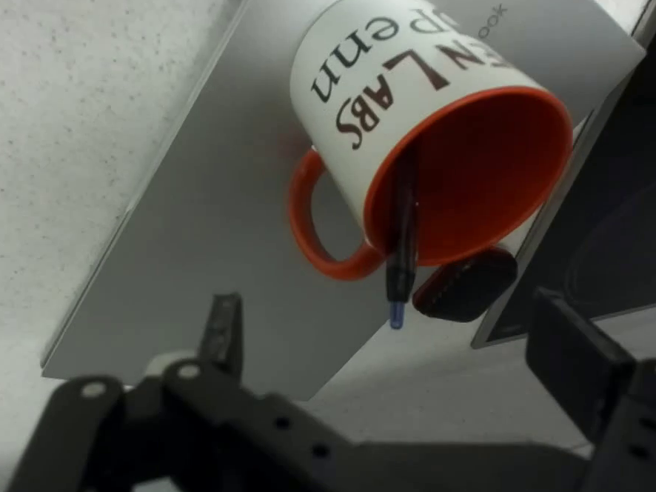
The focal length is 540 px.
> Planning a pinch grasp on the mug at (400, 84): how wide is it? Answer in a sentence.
It's about 120 millimetres across.
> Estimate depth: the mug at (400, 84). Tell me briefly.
Looks like 193 millimetres.
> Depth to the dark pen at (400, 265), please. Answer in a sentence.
The camera is 210 millimetres from the dark pen at (400, 265).
